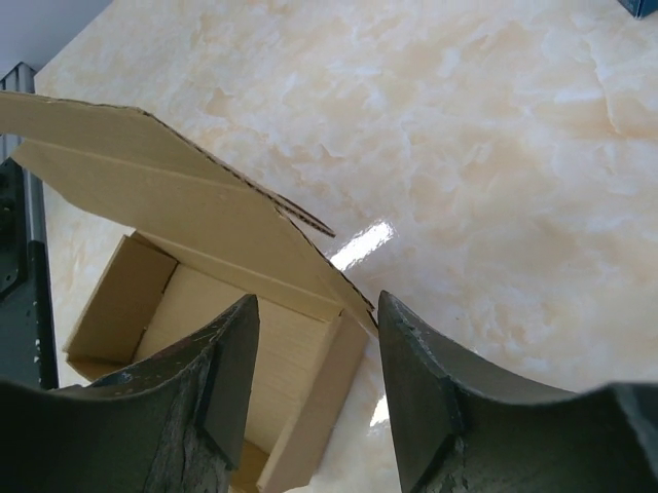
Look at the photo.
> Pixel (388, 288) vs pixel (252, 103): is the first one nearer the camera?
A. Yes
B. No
A
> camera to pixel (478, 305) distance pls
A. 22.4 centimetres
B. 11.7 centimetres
A
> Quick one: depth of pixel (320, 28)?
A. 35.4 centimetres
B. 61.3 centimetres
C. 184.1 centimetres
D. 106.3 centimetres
A
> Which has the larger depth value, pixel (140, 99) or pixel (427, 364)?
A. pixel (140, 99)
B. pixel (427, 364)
A
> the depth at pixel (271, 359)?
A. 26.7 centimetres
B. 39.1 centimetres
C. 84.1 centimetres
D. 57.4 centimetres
A
